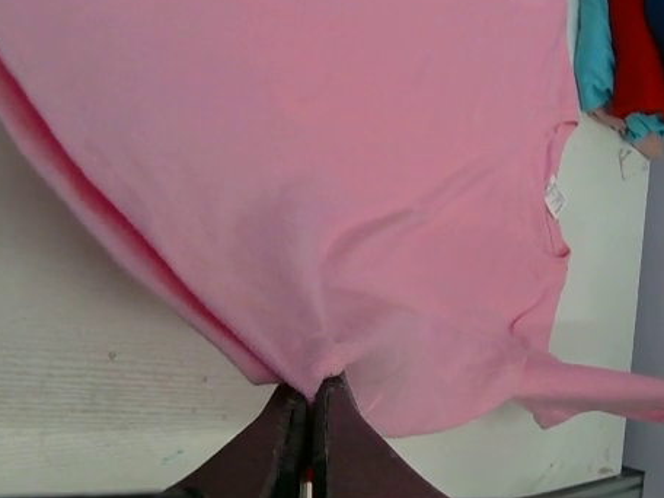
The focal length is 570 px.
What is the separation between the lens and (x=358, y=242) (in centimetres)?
45.6

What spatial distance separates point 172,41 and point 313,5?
0.13 meters

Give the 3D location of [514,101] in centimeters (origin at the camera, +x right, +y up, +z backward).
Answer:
(19.5, 15.7, -60.4)

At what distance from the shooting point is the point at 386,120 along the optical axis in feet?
1.58

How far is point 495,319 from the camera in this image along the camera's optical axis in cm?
57.8

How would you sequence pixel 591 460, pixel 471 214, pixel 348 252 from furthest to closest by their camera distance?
1. pixel 591 460
2. pixel 471 214
3. pixel 348 252

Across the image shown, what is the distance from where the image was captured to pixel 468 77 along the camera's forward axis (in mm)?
553

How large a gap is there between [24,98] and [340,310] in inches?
9.88

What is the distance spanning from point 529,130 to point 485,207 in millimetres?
118

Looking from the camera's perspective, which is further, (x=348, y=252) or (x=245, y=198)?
(x=348, y=252)

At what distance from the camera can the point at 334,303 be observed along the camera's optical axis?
1.431ft

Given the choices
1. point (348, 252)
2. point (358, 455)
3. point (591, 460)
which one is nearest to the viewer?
point (358, 455)

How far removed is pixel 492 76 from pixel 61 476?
1.678ft

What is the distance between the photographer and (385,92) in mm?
482

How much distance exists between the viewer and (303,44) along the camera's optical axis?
0.43 metres

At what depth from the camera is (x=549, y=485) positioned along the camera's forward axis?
66.7cm

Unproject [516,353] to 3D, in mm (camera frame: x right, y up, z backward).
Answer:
(187, -106, -564)

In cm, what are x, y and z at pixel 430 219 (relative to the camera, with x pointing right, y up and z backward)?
(8.9, 2.7, -51.3)

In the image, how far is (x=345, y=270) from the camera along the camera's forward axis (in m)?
0.45

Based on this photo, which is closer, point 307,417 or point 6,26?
point 307,417

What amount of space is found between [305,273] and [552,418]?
1.046 ft

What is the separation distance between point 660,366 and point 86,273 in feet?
2.70
